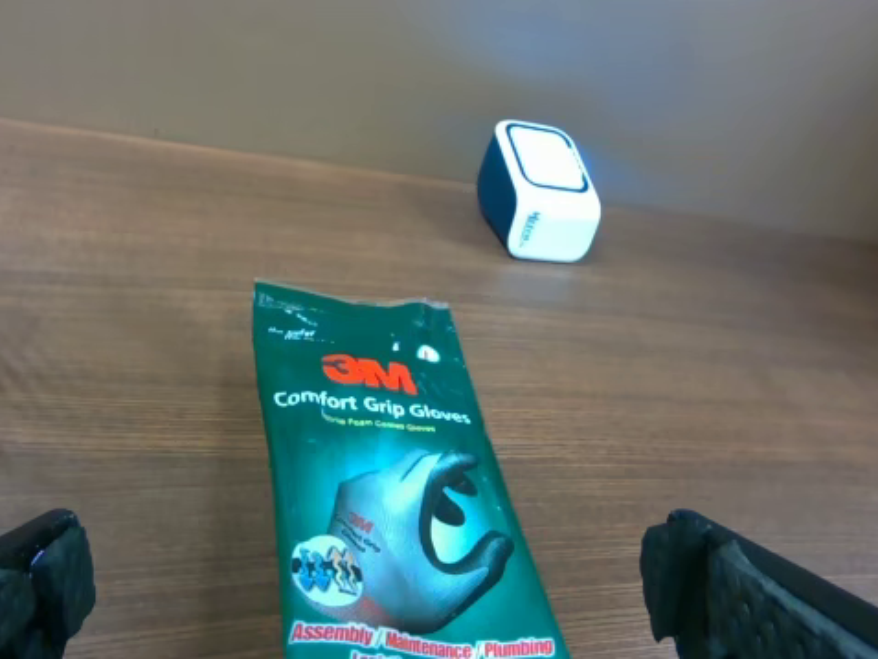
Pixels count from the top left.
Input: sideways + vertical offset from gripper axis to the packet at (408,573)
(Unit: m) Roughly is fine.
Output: right: 0.01 m; down: 0.13 m
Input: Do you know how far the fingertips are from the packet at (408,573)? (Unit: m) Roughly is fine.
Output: 0.17 m
